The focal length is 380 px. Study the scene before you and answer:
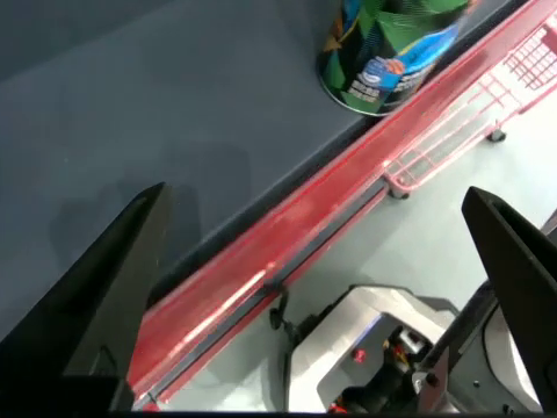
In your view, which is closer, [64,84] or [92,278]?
[92,278]

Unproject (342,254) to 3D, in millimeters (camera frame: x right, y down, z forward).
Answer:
(212, 151, 1238)

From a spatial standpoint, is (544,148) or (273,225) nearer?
(273,225)

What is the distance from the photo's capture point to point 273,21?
0.844 ft

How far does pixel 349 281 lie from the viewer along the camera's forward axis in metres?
1.215

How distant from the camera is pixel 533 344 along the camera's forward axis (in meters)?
0.090

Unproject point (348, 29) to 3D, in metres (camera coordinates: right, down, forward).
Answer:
(0.037, -0.094, 0.199)

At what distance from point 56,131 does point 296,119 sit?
0.132 m

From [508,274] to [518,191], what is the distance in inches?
66.59

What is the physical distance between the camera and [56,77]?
0.714 feet

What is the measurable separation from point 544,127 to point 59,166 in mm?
2007

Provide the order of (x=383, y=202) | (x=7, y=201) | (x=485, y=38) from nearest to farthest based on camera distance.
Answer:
(x=7, y=201) → (x=485, y=38) → (x=383, y=202)

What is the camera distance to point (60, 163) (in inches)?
7.87

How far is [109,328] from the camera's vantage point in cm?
8.5

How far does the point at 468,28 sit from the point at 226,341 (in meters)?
0.968

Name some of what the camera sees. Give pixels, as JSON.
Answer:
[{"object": "pink wire cart", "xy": [501, 94]}]

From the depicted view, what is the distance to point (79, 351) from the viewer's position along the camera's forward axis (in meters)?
0.073

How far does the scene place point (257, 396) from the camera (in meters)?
1.039
